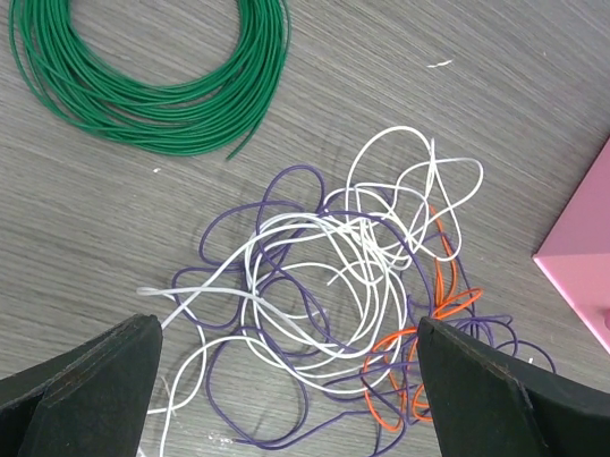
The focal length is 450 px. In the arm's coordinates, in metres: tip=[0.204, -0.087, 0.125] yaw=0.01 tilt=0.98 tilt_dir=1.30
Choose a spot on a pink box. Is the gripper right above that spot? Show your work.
Pink box: pixel (593, 255)
Spot straight below the gripper: (212, 314)
Error right in the picture ≈ 0.255 m
Error up in the picture ≈ 0.038 m
Picture right, in the arm's axes = (cos(yaw), sin(yaw)) = (cos(0.01), sin(0.01)) = (1.000, 0.010)
Picture up, in the arm's axes = (-sin(yaw), cos(yaw)) = (-0.010, 1.000)
Move = error right × picture right + error up × picture up = 0.255 × (1.000, 0.010) + 0.038 × (-0.010, 1.000) = (0.255, 0.041) m
New position = tip + move = (0.204, -0.087) + (0.255, 0.041) = (0.459, -0.046) m
Length of the move = √(0.255² + 0.041²) = 0.258 m
Lined up (within 0.02 m)? 0.258 ≥ 0.02, so no
